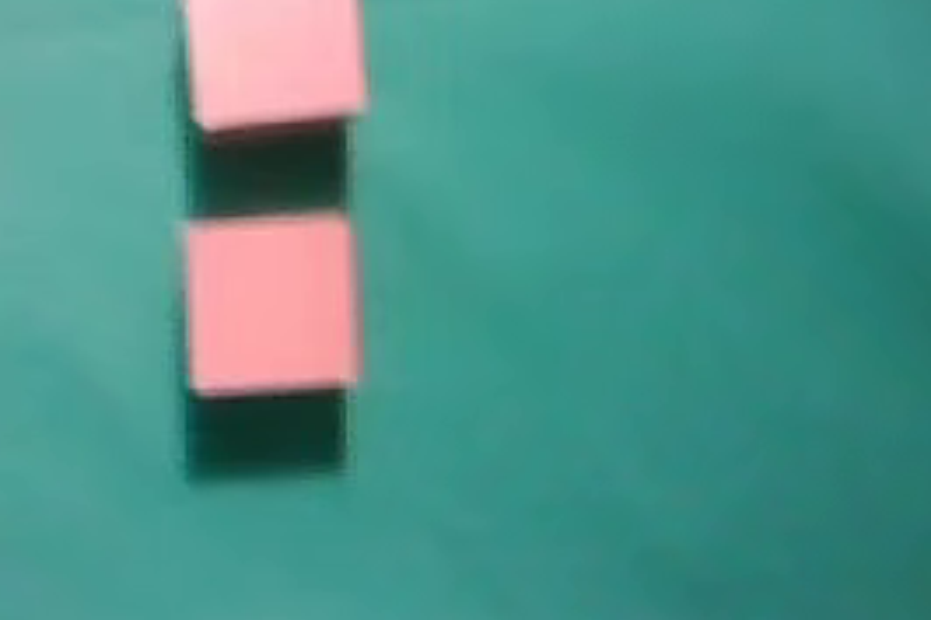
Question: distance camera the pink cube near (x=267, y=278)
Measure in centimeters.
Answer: Maybe 30.1 cm.

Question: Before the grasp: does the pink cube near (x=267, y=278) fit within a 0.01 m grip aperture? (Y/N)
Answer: N

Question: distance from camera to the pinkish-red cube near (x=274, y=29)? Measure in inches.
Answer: 12.1 in, roughly.

